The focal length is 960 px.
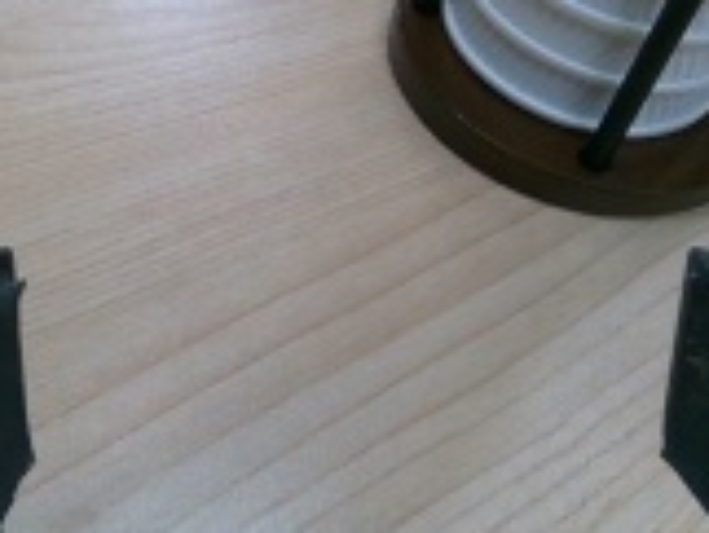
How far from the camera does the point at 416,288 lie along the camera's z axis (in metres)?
0.218

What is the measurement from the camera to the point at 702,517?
0.199 m

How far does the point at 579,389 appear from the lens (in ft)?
0.694

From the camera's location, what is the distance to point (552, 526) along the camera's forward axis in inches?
7.49

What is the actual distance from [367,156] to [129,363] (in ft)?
0.275

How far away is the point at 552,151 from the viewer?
239 mm

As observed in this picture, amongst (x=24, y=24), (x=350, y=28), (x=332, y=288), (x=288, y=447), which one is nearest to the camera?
(x=288, y=447)

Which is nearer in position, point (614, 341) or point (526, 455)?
point (526, 455)

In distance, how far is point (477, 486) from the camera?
19.1cm

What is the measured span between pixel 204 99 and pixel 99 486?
0.348 ft

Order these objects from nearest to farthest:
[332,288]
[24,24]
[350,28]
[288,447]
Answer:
[288,447] → [332,288] → [24,24] → [350,28]

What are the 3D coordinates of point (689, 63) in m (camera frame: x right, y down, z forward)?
(0.077, -0.047, 0.230)

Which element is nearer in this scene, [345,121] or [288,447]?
[288,447]

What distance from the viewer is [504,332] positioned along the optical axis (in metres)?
0.216

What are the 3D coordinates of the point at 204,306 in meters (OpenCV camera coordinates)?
(-0.032, 0.008, 0.201)

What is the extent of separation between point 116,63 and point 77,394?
0.096 meters

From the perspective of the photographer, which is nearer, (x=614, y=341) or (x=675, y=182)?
(x=614, y=341)

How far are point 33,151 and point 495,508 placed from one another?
12.8 centimetres

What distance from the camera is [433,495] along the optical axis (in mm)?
188

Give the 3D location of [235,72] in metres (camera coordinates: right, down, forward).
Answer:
(-0.031, -0.050, 0.246)

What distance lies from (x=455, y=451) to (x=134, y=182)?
93mm

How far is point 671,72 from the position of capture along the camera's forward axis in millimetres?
229

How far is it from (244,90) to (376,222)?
0.168 feet
